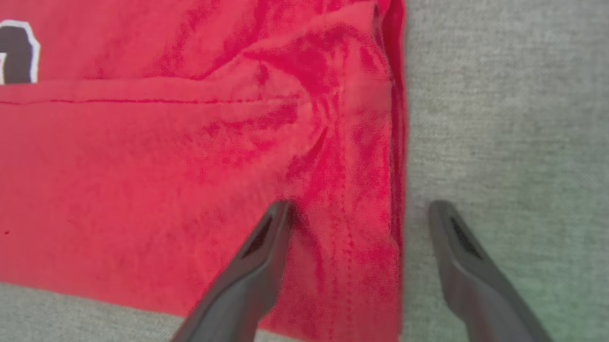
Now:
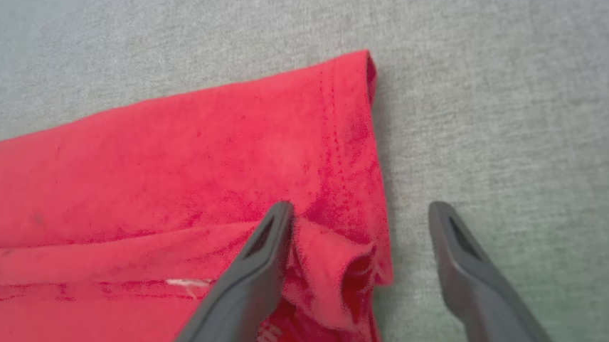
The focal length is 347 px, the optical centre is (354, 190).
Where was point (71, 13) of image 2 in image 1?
out of view
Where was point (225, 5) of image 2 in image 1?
out of view
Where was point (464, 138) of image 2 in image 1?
[567, 178]
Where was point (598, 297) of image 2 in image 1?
out of view
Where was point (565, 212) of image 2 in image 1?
out of view
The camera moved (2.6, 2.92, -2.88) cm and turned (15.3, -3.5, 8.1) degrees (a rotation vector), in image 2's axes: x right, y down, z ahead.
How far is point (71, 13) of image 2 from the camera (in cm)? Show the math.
Match in image 1: out of view, so can't triangulate
Depth by eye ≈ 21.7 cm
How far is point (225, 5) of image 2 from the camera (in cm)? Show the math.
Match in image 1: out of view, so can't triangulate
Depth by eye ≈ 16.6 cm
